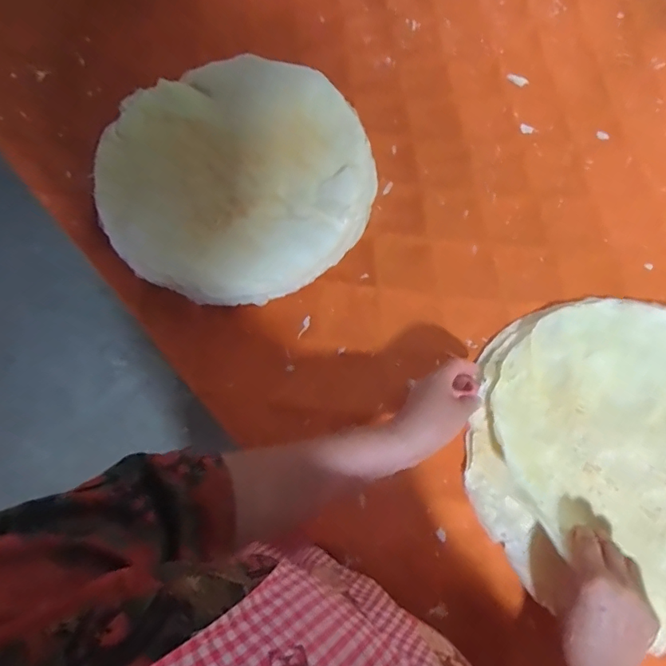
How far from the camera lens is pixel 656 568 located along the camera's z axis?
1.599ft

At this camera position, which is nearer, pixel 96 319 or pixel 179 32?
pixel 179 32

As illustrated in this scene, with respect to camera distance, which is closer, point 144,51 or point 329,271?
point 329,271

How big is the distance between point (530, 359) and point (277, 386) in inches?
12.57

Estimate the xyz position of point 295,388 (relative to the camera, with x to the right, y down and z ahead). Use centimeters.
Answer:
(-4.6, 6.9, 61.2)

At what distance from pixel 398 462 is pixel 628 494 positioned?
289 millimetres

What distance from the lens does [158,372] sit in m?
1.48

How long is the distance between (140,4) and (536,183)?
788 mm

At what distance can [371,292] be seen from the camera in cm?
62.7

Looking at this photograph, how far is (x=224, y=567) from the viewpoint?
0.32 m

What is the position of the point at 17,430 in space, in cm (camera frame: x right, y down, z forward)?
(-104.0, 31.5, 168.6)

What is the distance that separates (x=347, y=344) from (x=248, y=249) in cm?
18.3

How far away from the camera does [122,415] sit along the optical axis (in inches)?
60.13

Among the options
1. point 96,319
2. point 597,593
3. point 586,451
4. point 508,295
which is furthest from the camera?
point 96,319

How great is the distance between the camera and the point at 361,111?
72.0 cm

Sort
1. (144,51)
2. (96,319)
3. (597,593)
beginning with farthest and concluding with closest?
(96,319), (144,51), (597,593)

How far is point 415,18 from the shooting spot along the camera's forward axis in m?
0.79

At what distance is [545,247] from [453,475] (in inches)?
13.03

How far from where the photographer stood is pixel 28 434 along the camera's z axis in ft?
5.47

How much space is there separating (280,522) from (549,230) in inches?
20.12

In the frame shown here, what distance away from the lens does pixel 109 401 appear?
60.50 inches

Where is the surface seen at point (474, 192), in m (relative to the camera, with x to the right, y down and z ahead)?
(0.210, -0.208, 0.662)

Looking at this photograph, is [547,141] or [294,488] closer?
[294,488]
